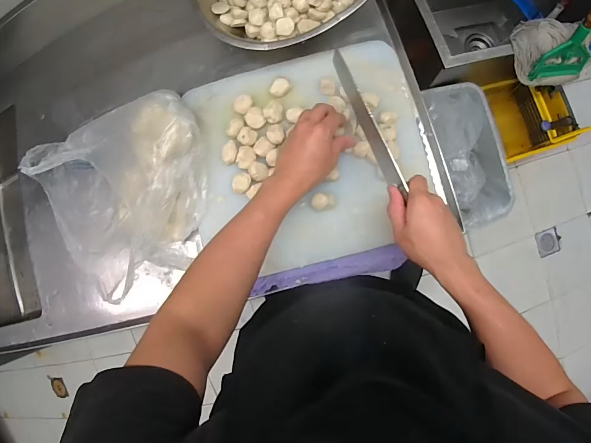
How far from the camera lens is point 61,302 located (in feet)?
2.259

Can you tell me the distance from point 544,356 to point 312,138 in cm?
41.3

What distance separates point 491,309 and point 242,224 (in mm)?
321

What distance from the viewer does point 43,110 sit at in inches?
27.49

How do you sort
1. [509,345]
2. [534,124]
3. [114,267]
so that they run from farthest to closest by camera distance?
[534,124] → [114,267] → [509,345]

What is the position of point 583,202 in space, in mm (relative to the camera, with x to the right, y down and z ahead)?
(1264, -73, 1328)

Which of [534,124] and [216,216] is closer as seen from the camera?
[216,216]

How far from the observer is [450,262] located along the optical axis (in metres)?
0.419

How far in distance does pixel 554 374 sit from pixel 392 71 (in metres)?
0.523

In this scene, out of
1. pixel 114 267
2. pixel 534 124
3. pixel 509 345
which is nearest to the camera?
pixel 509 345

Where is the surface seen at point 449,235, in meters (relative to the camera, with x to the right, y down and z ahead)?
(0.183, 0.018, 0.428)

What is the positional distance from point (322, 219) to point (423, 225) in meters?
0.196

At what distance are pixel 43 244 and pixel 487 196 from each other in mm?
1151

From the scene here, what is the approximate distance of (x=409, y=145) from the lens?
58.8 cm

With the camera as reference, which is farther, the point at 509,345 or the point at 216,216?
the point at 216,216

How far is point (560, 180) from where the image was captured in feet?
4.413

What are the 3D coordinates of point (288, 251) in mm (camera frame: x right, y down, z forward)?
(-11, 47, 609)

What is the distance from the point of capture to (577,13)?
0.859m

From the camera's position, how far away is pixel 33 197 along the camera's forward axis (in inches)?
27.27

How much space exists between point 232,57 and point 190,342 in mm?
520

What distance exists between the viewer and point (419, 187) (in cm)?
46.8

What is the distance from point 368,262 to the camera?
0.600 metres

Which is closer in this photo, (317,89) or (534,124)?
(317,89)
